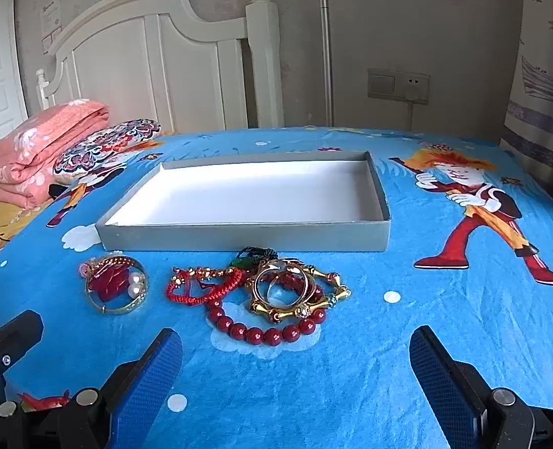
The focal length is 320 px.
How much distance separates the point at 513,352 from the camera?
0.520 ft

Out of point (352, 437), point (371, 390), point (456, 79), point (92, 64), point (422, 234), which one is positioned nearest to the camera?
point (352, 437)

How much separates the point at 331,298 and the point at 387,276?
0.064 metres

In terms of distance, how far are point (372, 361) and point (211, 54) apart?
102.2 centimetres

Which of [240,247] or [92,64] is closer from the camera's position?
[240,247]

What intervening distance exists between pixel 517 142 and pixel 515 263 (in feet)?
1.345

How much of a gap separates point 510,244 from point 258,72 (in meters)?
0.832

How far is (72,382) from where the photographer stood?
0.577 ft

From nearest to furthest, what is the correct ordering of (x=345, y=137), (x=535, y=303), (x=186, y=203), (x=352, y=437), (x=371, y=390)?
(x=352, y=437)
(x=371, y=390)
(x=535, y=303)
(x=186, y=203)
(x=345, y=137)

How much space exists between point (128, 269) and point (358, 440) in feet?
0.727

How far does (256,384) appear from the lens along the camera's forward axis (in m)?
0.174

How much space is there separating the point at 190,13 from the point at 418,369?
1154 mm

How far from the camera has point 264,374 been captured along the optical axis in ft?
0.590

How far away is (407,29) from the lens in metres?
0.695

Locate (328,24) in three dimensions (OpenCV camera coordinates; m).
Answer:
(0.126, -0.532, 0.711)

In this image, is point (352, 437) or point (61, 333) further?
point (61, 333)

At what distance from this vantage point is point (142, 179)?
39.2 centimetres

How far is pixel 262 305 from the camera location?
219mm

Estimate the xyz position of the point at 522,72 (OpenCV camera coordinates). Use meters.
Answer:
(0.485, -0.323, 0.442)

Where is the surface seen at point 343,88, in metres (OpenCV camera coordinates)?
(0.190, -0.405, 0.864)

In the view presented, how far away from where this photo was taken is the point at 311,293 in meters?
0.218

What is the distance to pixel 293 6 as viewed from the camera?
0.787 meters

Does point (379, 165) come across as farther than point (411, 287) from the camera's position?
Yes
